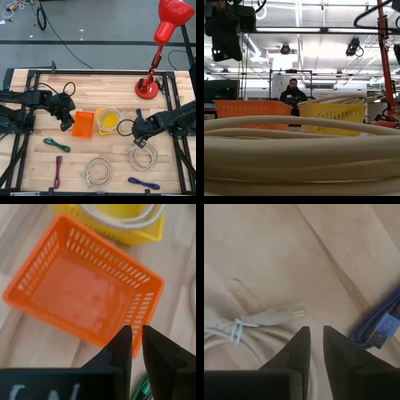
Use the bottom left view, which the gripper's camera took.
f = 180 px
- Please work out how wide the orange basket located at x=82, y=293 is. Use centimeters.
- Around 15.0 cm, I'd say.
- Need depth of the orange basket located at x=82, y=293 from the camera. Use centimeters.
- Roughly 24.4 cm from the viewpoint.
